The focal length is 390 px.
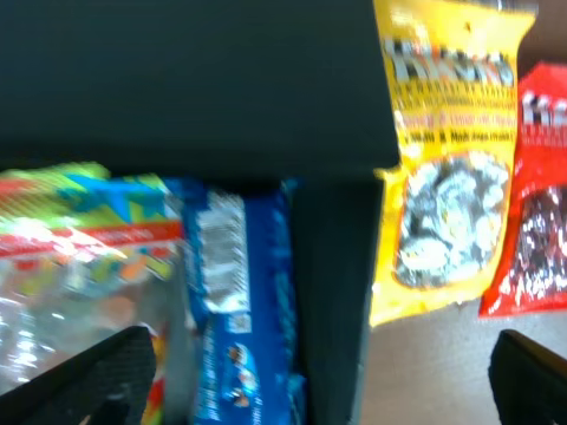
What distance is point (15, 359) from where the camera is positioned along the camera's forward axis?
147 millimetres

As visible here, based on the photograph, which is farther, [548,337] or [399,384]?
[548,337]

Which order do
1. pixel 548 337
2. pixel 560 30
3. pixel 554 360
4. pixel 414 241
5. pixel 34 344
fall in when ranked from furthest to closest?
pixel 548 337, pixel 560 30, pixel 414 241, pixel 34 344, pixel 554 360

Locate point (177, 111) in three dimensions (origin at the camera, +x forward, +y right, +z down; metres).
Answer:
(0.097, -0.026, -0.025)

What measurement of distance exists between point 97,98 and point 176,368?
13.2 cm

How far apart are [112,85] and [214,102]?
23mm

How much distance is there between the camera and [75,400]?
0.232 feet

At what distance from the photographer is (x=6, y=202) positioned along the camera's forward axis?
0.444 ft

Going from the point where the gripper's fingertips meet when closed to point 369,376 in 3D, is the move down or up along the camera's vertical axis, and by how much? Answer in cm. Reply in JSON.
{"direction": "down", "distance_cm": 6.9}

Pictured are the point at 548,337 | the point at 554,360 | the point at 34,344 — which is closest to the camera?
the point at 554,360

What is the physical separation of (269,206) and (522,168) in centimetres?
16.7

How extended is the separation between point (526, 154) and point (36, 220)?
246mm

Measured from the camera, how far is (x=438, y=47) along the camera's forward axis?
0.172 m

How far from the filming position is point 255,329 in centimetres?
15.1

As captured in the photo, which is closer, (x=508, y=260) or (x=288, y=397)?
(x=288, y=397)

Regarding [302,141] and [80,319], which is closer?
[302,141]

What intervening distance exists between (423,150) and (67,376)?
0.161m

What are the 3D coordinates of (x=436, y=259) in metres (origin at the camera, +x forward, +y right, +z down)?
(0.198, 0.082, 0.025)

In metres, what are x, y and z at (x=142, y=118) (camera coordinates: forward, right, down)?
(0.094, -0.033, -0.022)

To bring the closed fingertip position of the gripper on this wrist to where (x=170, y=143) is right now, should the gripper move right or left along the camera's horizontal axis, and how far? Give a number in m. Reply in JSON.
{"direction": "left", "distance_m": 0.036}

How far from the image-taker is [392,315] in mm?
208

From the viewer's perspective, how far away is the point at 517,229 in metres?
0.223

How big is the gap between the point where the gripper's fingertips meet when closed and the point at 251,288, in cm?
5.7

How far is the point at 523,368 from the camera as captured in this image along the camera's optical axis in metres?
0.075

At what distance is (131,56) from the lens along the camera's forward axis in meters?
0.096

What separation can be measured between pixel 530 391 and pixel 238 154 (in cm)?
8.8

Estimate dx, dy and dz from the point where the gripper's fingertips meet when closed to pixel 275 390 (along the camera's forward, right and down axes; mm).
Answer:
(64, -11, 40)
